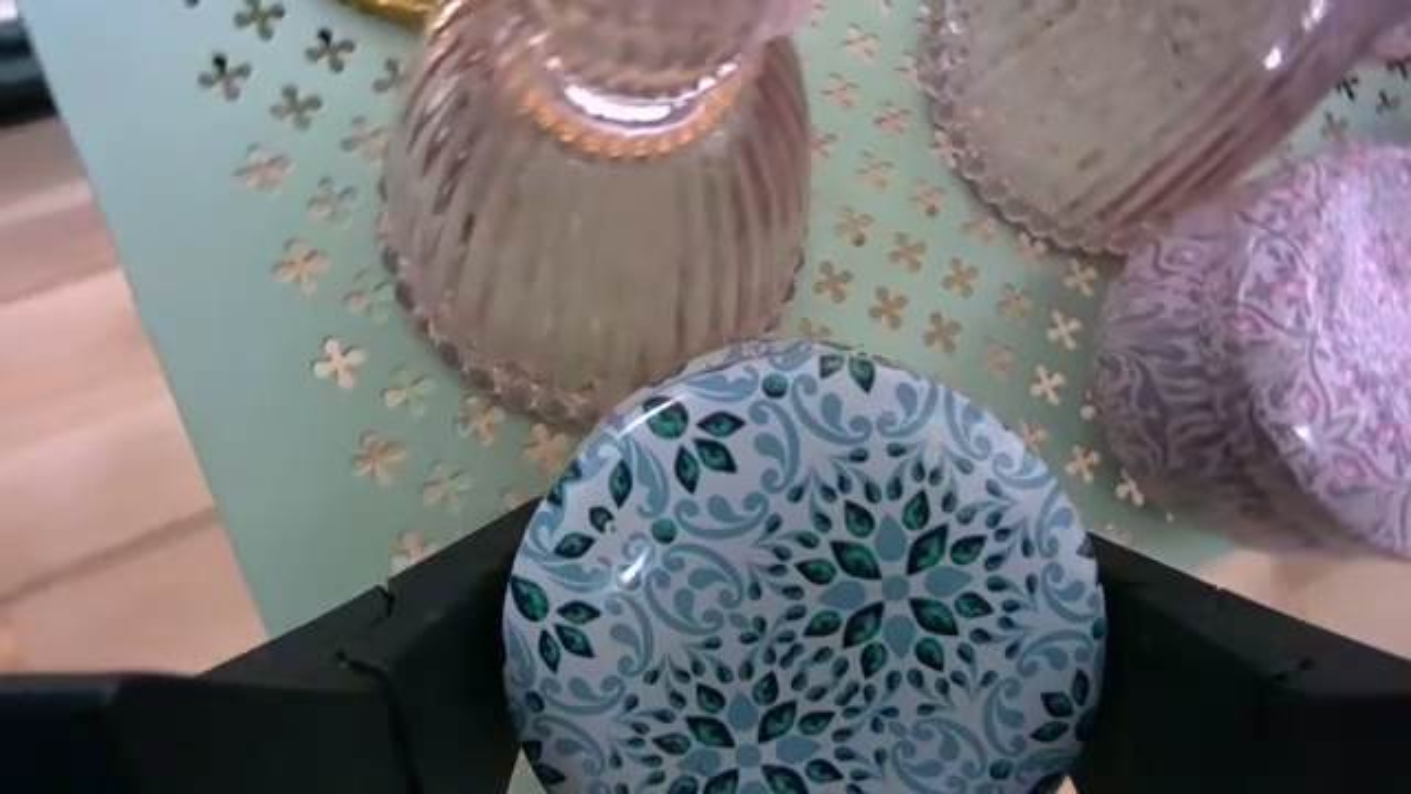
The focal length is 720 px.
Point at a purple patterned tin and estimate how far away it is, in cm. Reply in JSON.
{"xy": [1277, 378], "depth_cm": 9.3}
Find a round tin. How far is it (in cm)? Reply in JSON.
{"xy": [805, 596], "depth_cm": 7.3}
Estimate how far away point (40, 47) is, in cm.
10.5
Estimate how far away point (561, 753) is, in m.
0.076
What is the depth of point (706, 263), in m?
0.094
